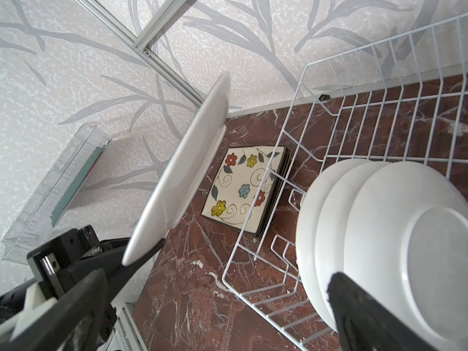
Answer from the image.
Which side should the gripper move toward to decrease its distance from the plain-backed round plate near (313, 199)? right
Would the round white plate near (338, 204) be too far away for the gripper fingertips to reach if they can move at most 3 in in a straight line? yes
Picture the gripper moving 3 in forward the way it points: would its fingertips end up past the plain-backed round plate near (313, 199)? no
